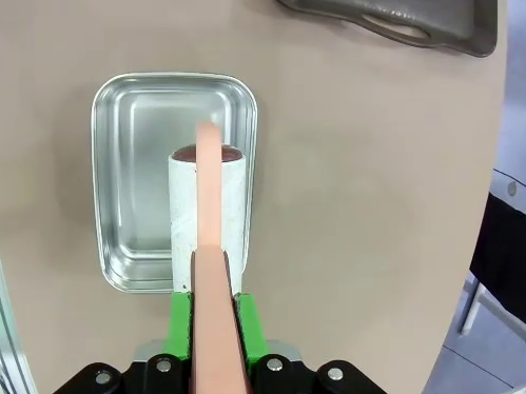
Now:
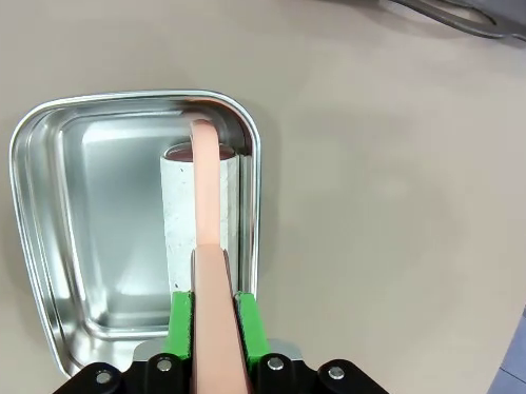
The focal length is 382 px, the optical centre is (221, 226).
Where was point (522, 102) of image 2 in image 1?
[456, 96]
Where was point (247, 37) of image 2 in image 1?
[249, 43]
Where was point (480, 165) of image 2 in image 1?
[419, 142]
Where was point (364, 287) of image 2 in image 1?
[328, 229]
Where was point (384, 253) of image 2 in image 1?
[343, 203]
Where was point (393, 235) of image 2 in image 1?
[350, 190]
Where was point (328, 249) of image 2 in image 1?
[301, 196]
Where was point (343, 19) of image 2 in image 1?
[315, 33]
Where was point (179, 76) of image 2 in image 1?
[202, 67]
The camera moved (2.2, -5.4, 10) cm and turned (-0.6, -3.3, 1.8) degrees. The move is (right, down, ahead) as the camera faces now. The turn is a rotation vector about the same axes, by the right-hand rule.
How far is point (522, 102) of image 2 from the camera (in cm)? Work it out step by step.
Same point in image 1: (456, 96)
Lens distortion: too large to triangulate
Estimated depth ≈ 25.1 cm
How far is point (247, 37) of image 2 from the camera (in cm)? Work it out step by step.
Same point in image 1: (249, 43)
Lens distortion: too large to triangulate
Estimated depth ≈ 21.6 cm
